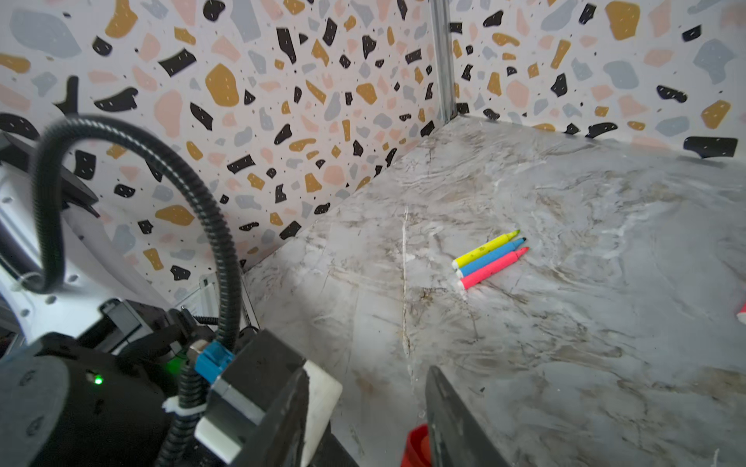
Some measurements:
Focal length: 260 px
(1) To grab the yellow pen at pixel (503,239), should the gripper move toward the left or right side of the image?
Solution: right
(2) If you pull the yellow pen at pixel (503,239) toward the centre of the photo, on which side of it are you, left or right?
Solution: left
